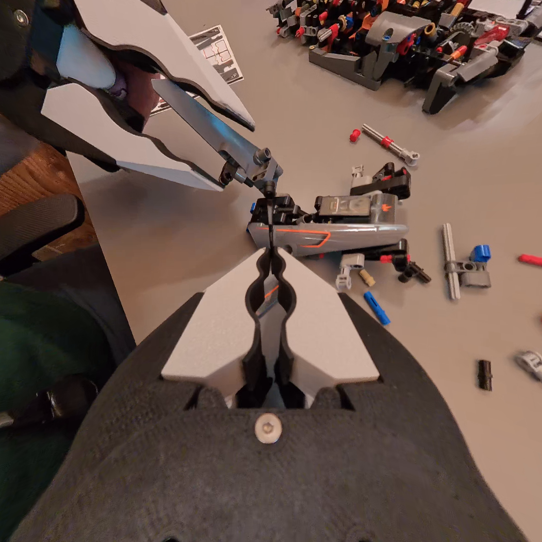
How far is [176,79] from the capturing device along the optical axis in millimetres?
126

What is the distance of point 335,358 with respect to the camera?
0.069m

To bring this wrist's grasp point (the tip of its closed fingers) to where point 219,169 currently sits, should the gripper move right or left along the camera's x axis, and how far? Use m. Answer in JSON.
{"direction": "left", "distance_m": 0.053}

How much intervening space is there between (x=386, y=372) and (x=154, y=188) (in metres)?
0.261

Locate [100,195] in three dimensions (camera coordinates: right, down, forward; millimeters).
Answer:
(-188, -83, 251)

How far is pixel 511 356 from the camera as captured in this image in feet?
0.430

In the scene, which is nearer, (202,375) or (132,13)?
(202,375)

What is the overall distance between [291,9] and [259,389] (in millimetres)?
425

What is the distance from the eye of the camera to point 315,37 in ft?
0.939

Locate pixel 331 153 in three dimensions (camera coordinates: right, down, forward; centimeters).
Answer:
(5.7, -11.1, 21.4)

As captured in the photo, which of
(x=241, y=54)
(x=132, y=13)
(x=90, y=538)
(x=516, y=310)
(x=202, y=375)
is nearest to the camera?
(x=90, y=538)

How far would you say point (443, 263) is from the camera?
15.8 cm

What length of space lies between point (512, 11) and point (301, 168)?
0.280 m

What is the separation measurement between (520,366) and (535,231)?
0.093m

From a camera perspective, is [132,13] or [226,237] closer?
[132,13]

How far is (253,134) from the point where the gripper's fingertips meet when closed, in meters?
0.161

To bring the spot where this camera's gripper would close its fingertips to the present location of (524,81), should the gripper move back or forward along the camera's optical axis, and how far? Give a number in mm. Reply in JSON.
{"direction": "forward", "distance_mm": 51}

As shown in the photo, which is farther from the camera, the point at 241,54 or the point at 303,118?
the point at 241,54

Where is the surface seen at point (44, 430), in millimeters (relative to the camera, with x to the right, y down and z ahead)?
(-136, 96, 137)

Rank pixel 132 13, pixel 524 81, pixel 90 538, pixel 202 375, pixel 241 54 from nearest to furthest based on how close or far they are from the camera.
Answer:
pixel 90 538 → pixel 202 375 → pixel 132 13 → pixel 524 81 → pixel 241 54

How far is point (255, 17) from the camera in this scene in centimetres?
33.8

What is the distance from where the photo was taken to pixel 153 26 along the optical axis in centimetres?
11.7

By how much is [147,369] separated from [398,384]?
0.070 meters

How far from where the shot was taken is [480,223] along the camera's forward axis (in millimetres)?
164

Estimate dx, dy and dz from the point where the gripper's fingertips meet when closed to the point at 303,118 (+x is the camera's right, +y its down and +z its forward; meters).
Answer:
(0.034, -0.146, 0.087)

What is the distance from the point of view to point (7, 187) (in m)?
0.475

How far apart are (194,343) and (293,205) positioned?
123 mm
